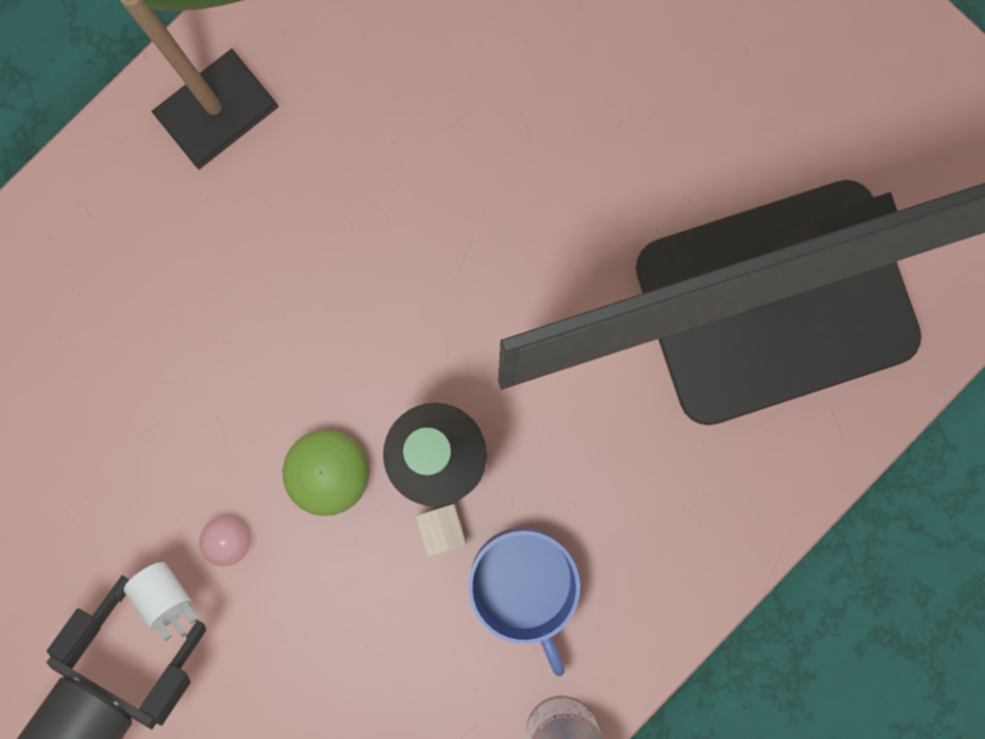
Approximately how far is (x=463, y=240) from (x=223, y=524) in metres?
0.321

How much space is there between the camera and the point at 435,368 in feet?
3.768

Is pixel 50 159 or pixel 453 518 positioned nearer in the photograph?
pixel 453 518

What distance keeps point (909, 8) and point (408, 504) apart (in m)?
0.629

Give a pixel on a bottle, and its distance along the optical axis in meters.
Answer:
(435,454), 0.842 meters

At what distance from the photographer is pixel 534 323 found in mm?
1152

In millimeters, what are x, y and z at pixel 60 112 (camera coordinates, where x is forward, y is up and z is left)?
(2084, 409, 687)

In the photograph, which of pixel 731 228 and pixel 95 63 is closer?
pixel 731 228

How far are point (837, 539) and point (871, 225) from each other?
1.369 meters

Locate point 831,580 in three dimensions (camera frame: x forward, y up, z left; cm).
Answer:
(202.3, -32.6, -52.3)

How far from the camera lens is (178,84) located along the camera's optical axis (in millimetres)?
1169

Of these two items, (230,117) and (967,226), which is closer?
(967,226)

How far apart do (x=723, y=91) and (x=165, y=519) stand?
61.9cm

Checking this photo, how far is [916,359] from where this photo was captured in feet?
3.771

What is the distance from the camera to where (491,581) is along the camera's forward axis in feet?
3.705

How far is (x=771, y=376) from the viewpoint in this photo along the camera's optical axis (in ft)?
3.734

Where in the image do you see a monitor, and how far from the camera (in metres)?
(777, 332), 1.141 metres

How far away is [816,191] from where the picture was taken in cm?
115.1

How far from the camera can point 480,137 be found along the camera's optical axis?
1165 mm
